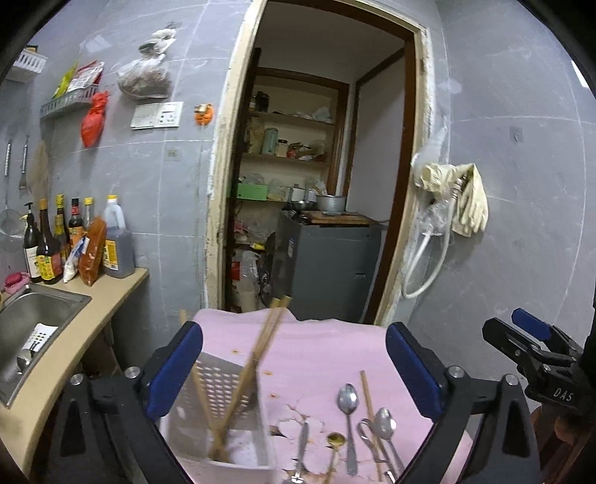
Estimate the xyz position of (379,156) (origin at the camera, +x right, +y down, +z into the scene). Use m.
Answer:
(0.542, -0.652, 1.286)

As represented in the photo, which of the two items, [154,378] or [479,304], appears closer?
[154,378]

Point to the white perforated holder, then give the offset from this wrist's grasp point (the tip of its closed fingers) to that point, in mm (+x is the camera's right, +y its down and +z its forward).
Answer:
[220, 395], offset (-80, 114, 79)

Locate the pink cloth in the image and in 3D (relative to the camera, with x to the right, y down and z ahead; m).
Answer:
[328,350], at (0.070, 0.187, 0.440)

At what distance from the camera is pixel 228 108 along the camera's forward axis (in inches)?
22.18

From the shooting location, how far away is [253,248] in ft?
6.232

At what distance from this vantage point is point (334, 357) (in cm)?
42.4

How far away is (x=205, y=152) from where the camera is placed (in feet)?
1.934

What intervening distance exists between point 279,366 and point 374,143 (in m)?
1.485

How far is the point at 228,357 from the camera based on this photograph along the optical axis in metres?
0.373

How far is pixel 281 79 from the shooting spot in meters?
1.524

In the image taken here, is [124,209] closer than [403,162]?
Yes

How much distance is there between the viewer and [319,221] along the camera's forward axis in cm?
113.7

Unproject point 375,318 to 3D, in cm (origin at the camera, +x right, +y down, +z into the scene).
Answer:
(36.9, 26.9, 97.7)

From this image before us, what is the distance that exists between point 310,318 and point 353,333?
2.600 ft

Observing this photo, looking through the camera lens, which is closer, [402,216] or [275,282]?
[402,216]

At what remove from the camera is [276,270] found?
4.929 feet

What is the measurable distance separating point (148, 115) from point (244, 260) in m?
1.260

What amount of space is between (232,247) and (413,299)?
123.7cm
